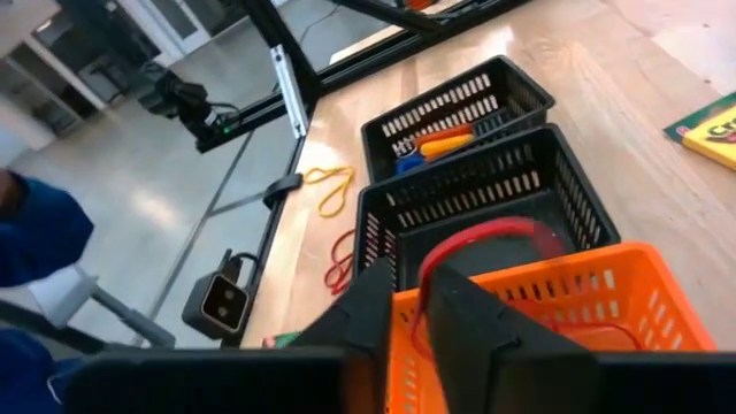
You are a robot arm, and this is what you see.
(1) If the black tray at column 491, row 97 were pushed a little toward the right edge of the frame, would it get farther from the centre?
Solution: Yes
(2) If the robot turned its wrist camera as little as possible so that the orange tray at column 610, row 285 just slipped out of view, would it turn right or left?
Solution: Left
